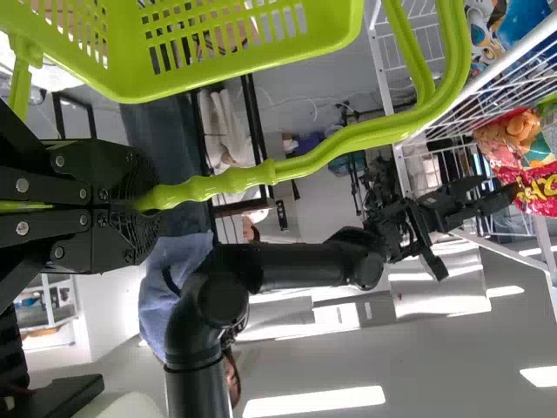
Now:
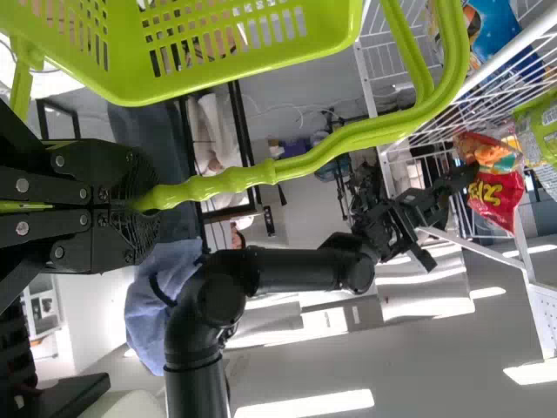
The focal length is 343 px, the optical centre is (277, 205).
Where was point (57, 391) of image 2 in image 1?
[48, 392]
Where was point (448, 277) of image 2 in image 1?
[464, 274]
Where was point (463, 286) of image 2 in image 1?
[479, 284]
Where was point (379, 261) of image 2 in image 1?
[388, 260]
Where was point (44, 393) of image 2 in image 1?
[36, 394]
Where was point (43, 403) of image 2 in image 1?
[34, 404]
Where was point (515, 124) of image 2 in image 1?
[541, 116]
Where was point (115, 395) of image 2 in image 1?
[108, 398]
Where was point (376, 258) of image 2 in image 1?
[386, 255]
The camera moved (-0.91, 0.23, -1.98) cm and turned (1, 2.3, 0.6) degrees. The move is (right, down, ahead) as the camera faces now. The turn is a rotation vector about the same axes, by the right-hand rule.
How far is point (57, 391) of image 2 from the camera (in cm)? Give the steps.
In image 1: (48, 392)
Lens distortion: small
Corrected for the turn = (48, 392) rotated by (-1, -2.3, -0.6) degrees = (27, 408)
Parallax in x = 27 - 57 = -30 px
Pixels from centre = 27 - 277 = -250 px
Depth = (focal length * move right - pixels from centre * move ahead) / parallax = (343 * (-0.91) - (-250) * (-1.98)) / (-30) = (-312.13 - 495) / (-30) = -807.13 / (-30) = 26.9 cm
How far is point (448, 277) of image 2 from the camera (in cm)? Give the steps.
In image 1: (464, 274)
Lens distortion: small
Corrected for the turn = (464, 274) rotated by (-1, -2.3, -0.6) degrees = (448, 277)
Parallax in x = 448 - 448 = 0 px, too small to triangulate
Depth: about 393.7 cm
